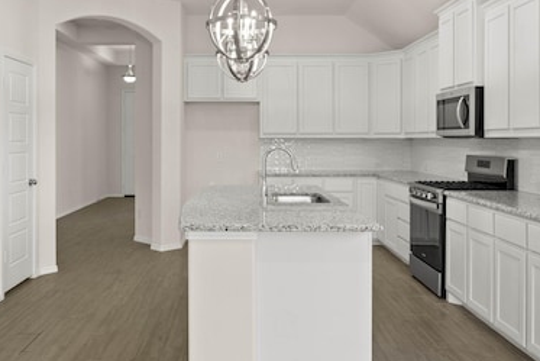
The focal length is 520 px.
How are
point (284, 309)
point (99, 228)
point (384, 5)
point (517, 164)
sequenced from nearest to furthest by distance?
point (284, 309), point (517, 164), point (384, 5), point (99, 228)

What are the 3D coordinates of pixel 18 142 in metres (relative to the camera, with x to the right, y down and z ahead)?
(-2.33, -0.35, 4.65)

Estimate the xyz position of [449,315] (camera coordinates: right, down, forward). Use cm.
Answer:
(140, 105, 426)

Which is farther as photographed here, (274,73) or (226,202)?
(274,73)

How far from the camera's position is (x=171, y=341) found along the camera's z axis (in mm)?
3616

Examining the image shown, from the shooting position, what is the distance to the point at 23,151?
4.78 m

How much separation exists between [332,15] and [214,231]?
509cm

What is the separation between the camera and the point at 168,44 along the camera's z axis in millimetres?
6047

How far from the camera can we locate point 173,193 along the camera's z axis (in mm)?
6170

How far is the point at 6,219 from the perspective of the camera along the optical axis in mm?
4472

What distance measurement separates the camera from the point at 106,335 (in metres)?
3.69

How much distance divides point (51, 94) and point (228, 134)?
8.34ft

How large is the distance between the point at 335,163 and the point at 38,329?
4.47 metres

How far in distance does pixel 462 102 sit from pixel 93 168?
26.6ft

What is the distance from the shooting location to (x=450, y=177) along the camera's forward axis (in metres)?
5.88

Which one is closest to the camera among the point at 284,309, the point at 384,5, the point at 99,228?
the point at 284,309

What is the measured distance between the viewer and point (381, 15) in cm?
630

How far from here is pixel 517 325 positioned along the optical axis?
11.2 ft

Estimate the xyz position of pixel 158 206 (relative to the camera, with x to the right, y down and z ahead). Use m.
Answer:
(-1.35, 0.31, 6.22)

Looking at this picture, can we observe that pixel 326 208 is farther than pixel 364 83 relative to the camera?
No

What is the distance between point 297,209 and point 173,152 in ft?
10.7

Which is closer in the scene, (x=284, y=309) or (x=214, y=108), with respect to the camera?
(x=284, y=309)

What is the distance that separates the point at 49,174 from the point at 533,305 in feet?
14.2
